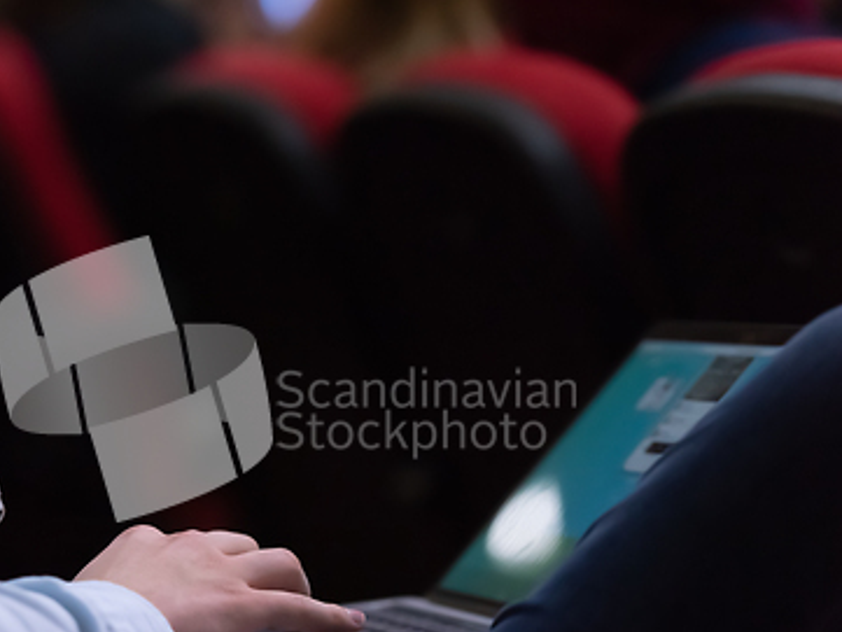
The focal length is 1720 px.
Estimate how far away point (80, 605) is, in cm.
64.1
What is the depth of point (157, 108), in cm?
120.3
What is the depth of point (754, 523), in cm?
66.0
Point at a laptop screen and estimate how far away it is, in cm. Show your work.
Pixel: (602, 460)
Edge pixels: (455, 593), (756, 339)
Size in pixels = sqrt((756 - 455)^2 + (593 - 339)^2) = 394 px
Real size ≈ 21.8 cm
Distance from the camera = focal length * real size / size in pixels = 1720 * 21.8 / 394 = 95.2 cm
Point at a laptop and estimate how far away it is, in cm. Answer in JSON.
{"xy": [511, 535], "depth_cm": 97.6}
